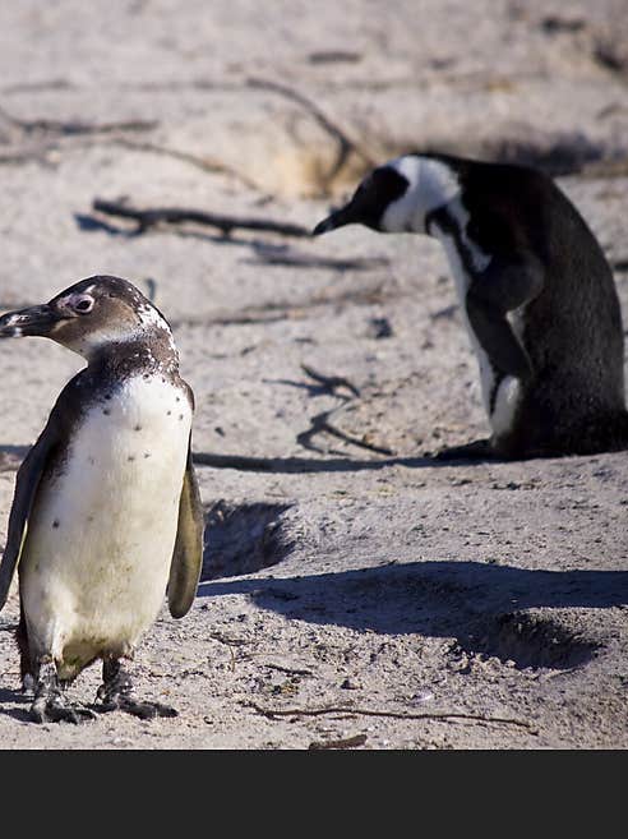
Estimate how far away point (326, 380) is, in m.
12.281
